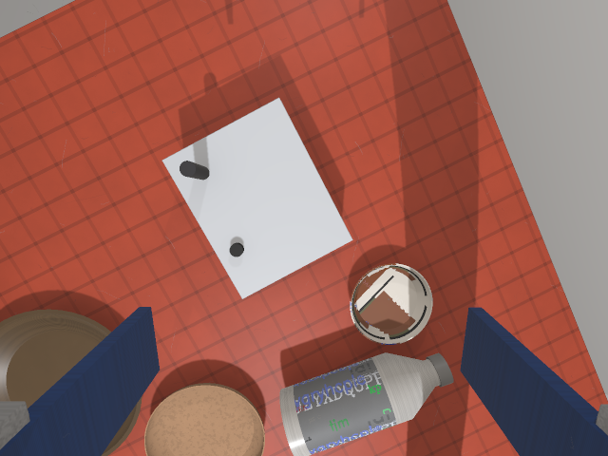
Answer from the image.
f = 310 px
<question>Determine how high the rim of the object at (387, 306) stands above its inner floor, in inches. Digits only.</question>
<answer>0.6</answer>
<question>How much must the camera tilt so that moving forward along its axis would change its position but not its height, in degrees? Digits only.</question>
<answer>83</answer>
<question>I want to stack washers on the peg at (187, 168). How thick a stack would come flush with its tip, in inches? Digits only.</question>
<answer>1.6</answer>
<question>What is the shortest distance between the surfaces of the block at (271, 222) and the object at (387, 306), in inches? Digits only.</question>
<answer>1.8</answer>
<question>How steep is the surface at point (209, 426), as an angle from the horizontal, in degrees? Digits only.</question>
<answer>0</answer>
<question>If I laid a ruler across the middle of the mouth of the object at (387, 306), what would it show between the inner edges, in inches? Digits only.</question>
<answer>3.4</answer>
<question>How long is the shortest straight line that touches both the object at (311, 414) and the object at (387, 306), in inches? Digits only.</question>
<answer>0.3</answer>
